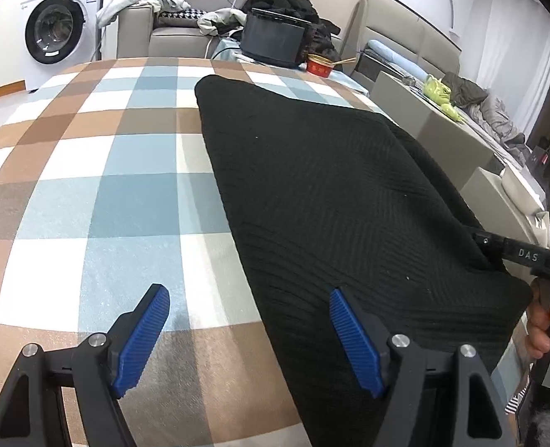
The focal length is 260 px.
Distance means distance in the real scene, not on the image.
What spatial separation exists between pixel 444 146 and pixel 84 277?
3.183 feet

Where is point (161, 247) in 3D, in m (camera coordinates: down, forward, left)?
(0.016, 0.153, 0.072)

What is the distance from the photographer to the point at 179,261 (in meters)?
0.151

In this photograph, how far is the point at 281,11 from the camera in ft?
3.486

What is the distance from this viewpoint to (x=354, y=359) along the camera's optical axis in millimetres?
80

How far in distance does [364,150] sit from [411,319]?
0.628ft

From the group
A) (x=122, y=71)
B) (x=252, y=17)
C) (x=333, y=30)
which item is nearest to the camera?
(x=122, y=71)

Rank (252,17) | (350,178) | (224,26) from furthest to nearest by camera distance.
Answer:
(224,26) → (252,17) → (350,178)

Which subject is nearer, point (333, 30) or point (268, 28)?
point (268, 28)

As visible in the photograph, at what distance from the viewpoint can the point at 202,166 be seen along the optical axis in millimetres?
216

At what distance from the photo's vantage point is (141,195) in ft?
0.572

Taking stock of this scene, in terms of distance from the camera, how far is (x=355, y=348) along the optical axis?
0.081 meters

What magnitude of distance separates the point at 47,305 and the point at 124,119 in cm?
22.0

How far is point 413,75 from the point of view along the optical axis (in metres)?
2.118

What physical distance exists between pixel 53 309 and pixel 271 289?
130 millimetres

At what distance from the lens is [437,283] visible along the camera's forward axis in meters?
0.169

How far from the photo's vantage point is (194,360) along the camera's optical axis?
11.5cm

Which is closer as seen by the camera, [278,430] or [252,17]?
[278,430]

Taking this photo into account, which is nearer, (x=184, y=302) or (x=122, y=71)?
(x=184, y=302)

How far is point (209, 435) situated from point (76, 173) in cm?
21.8

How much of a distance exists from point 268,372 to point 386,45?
3.462 meters

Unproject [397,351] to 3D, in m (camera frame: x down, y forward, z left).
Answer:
(0.039, 0.066, -0.039)

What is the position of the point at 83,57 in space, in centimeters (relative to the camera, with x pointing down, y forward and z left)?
(-117.6, 112.0, 129.0)
